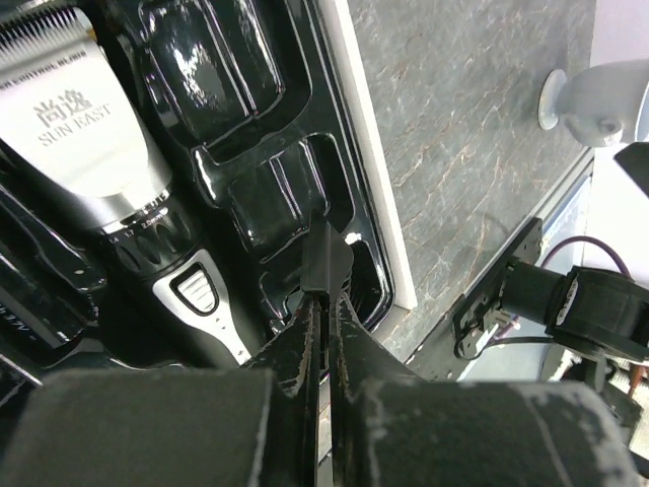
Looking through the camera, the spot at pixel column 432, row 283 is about 37.8 centimeters away.
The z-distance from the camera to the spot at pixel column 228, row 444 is 3.0 centimeters.
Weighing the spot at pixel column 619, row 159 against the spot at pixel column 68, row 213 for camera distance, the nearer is the spot at pixel column 68, row 213.
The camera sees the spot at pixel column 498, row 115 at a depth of 37.6 centimeters.
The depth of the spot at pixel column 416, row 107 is 28.9 centimeters.
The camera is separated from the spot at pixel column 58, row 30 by 11.1 centimeters.
